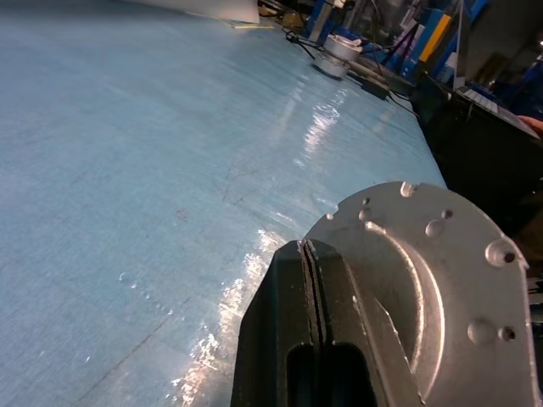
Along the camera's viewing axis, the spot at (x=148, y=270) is 18.9 centimetres out.
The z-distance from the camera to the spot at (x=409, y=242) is 9.9 centimetres.
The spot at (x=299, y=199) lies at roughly 31.8 centimetres from the camera.
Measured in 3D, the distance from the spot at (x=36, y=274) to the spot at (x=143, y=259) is 5.3 centimetres.
